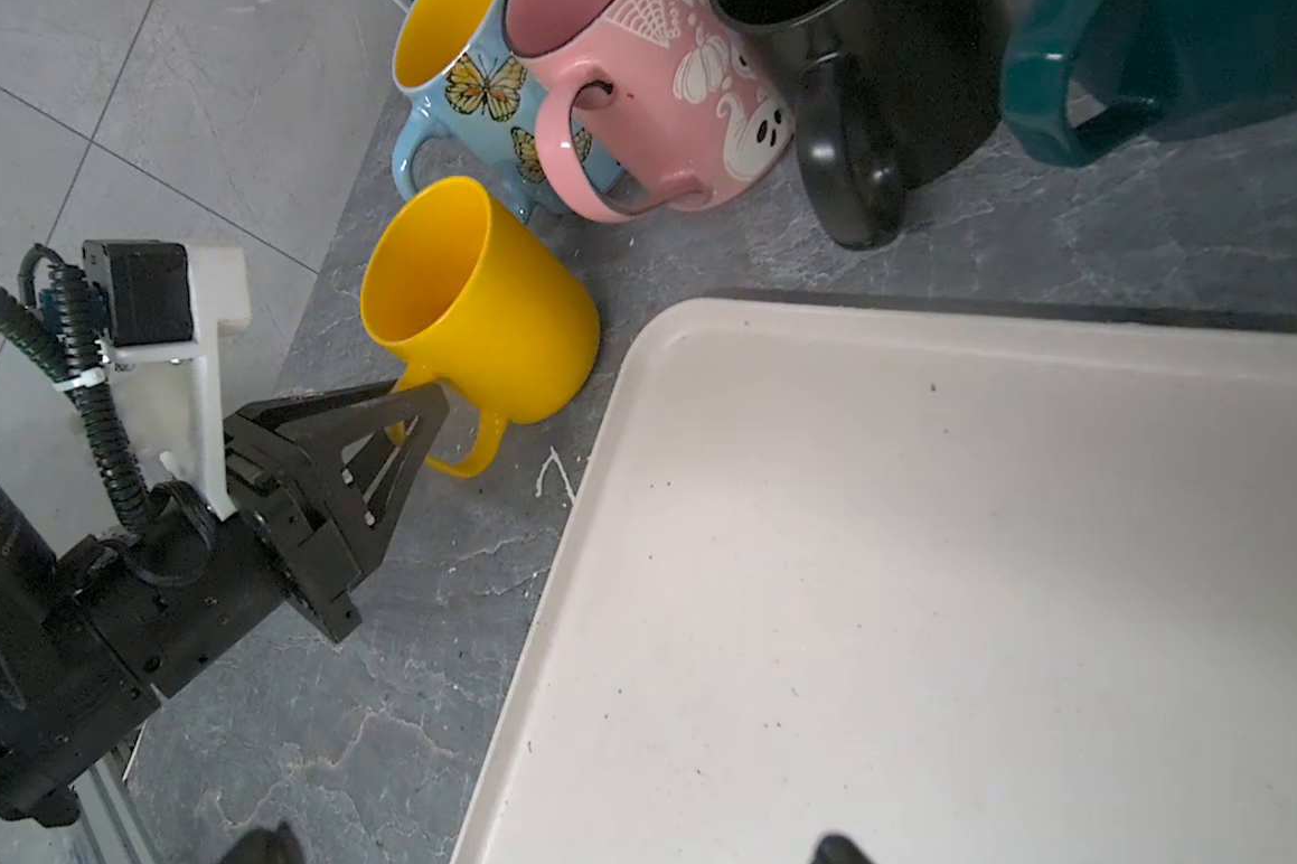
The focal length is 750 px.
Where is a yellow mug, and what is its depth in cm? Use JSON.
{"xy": [477, 307], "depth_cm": 32.4}
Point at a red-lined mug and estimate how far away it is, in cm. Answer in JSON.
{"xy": [619, 36], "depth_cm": 27.8}
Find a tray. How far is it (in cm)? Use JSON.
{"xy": [1081, 610], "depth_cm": 21.9}
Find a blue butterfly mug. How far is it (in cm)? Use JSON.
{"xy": [470, 87], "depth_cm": 35.5}
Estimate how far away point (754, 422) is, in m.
0.311
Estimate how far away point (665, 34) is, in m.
0.282
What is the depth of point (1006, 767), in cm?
22.0
